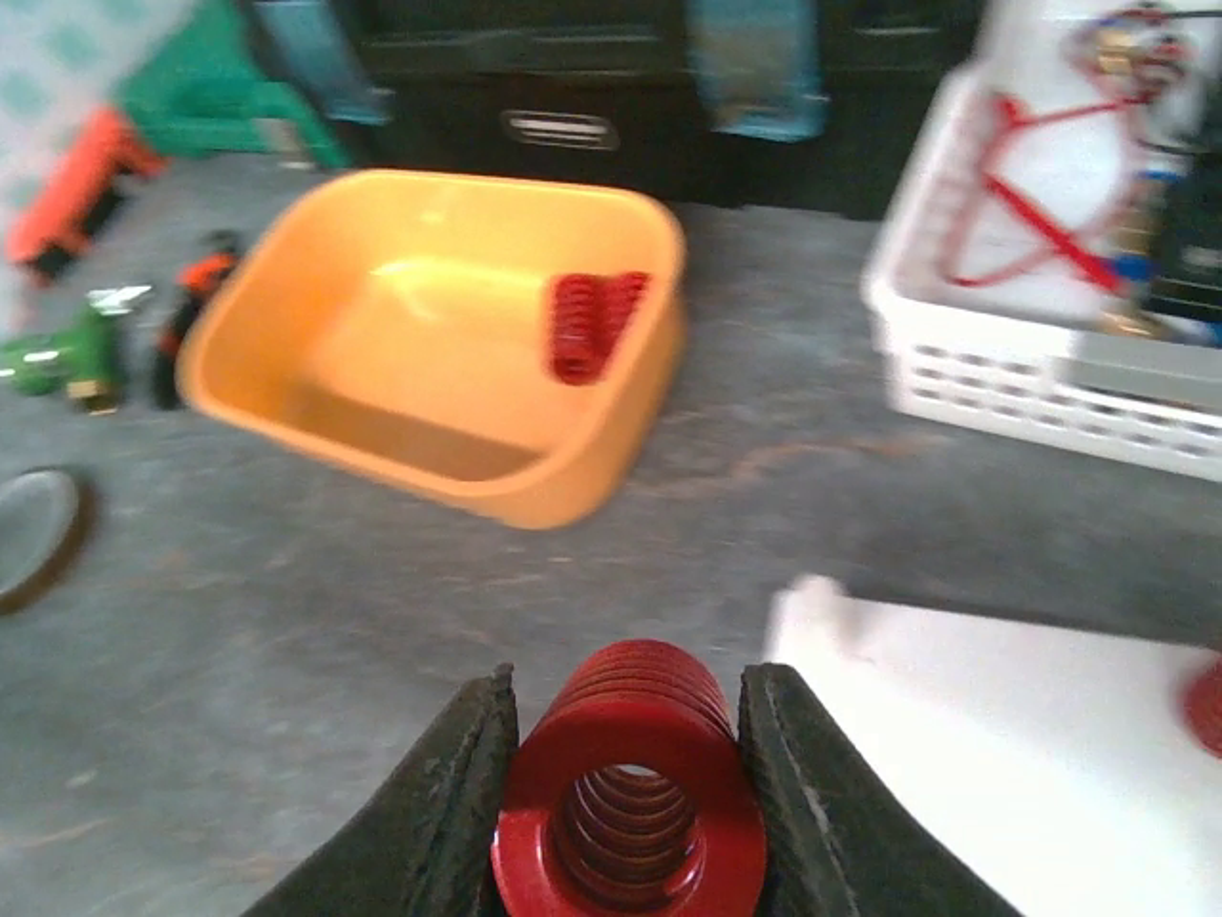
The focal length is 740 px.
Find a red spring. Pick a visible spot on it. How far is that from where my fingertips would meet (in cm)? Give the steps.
Where the fingertips would meet: pixel (612, 711), depth ≈ 9.6 cm
Red spring: pixel (631, 816), depth ≈ 9.0 cm
Ahead = object depth − fingertip depth = 9.0 − 9.6 = -0.6 cm
Right of the fingertips ≈ 0.2 cm
Down from the fingertips ≈ 1.1 cm
Distance = √(ahead² + right² + down²) = √((-0.6)² + 0.2² + 1.1²) = 1.3 cm
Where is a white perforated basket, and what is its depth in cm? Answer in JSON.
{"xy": [978, 358], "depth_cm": 25.5}
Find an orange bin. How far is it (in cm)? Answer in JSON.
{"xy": [375, 339], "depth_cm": 43.1}
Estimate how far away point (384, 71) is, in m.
0.388
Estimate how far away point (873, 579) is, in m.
0.285
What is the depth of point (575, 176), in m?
0.417
